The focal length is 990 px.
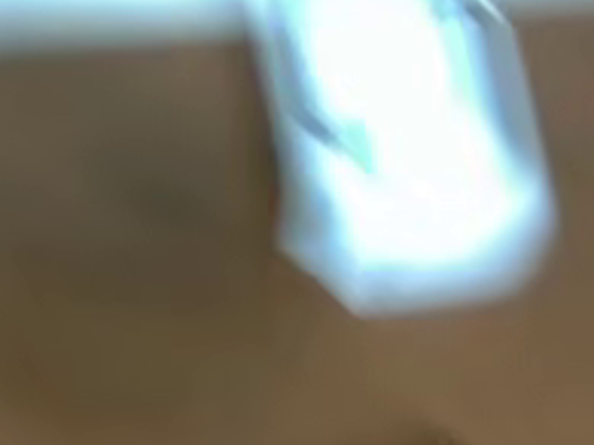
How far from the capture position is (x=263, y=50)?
1.760 feet

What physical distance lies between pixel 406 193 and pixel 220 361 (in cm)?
10.9

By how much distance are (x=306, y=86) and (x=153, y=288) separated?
11.3 cm

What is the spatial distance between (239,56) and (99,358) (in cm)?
18.7

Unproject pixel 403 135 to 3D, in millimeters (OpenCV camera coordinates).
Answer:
(42, -36, 434)

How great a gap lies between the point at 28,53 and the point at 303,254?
17.6 centimetres

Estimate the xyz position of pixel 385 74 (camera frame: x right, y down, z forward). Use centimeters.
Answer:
(3.5, -6.2, 43.6)

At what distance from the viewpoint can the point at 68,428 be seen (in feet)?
1.361

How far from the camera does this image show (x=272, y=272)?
47.2 centimetres

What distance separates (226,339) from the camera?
0.451 m

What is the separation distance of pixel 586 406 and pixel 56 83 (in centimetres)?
29.3

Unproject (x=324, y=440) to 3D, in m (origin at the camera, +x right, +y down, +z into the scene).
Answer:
(0.010, 0.094, 0.437)

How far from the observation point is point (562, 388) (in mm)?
473

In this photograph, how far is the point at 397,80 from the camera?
43.7 cm

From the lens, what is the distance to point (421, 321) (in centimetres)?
47.6

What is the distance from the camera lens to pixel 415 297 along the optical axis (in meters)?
0.482

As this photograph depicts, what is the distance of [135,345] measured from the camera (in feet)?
1.443

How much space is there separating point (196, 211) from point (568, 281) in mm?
177
